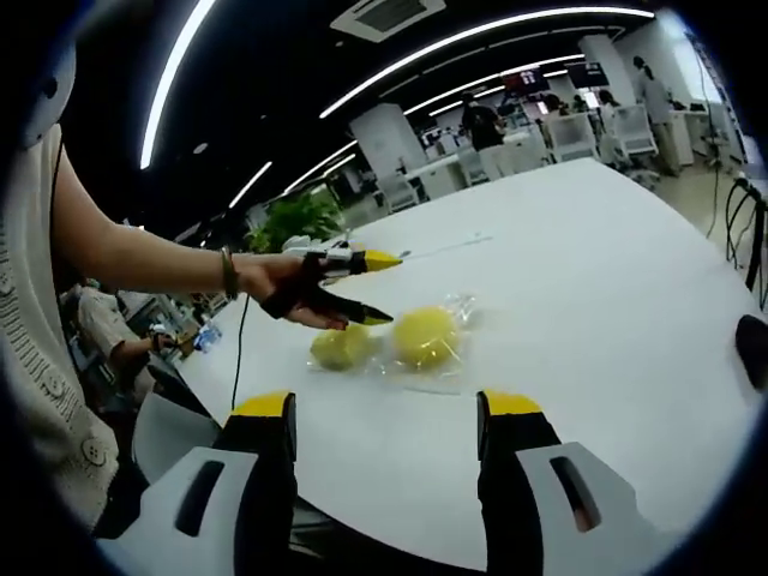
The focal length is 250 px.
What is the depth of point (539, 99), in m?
2.13
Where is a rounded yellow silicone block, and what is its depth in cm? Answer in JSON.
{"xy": [425, 333], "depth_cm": 31.4}
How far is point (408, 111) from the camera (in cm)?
479.6
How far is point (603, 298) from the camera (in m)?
0.23
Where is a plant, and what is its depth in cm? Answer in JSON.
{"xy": [310, 216], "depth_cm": 91.4}
